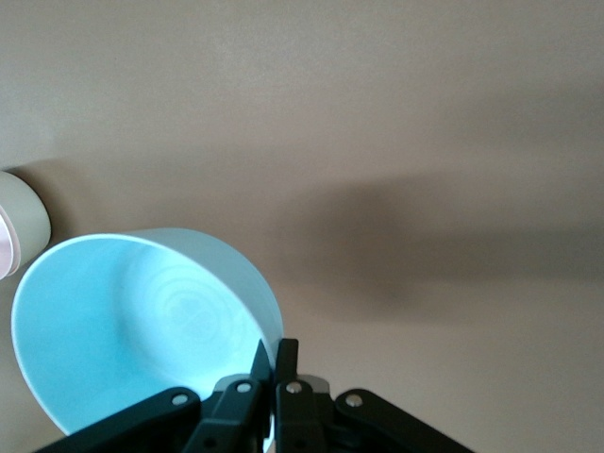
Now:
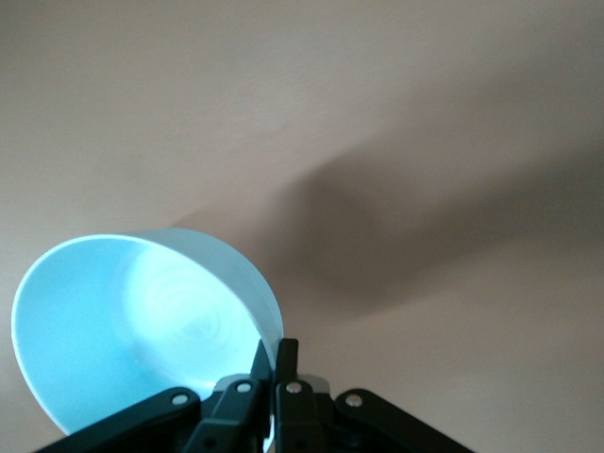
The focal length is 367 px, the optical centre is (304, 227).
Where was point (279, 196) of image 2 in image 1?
[110, 172]
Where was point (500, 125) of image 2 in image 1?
[256, 178]
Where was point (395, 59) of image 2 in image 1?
[196, 105]
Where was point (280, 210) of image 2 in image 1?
[110, 183]
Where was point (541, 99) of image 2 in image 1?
[282, 171]
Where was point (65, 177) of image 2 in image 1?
out of view
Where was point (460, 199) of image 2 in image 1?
[227, 220]
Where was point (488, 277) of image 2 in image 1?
hidden
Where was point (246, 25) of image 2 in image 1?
[98, 33]
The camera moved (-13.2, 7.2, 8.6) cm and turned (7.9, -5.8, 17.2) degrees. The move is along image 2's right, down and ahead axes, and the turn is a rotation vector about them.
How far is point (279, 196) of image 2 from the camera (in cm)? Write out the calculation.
In image 1: (110, 172)
Lens distortion: small
With the camera's turn undone = (110, 172) rotated by (-7.9, 5.8, -17.2) degrees = (155, 275)
Parallax in x = 155 - 279 = -124 px
Pixels from centre = 155 - 304 = -149 px
Depth = (focal length · move right - pixels from centre · move ahead) / parallax = (367 · (-13.2) - (-149) · 8.6) / (-124) = (-4844.4 - (-1281.4)) / (-124) = -3563 / (-124) = 28.7 cm
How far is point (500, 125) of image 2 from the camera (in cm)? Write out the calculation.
In image 1: (256, 178)
Lens distortion: small
With the camera's turn undone = (256, 178) rotated by (-7.9, 5.8, -17.2) degrees = (288, 239)
Parallax in x = 288 - 500 = -212 px
Pixels from centre = 288 - 304 = -16 px
Depth = (focal length · move right - pixels from centre · move ahead) / parallax = (367 · (-13.2) - (-16) · 8.6) / (-212) = (-4844.4 - (-137.6)) / (-212) = -4706.8 / (-212) = 22.2 cm
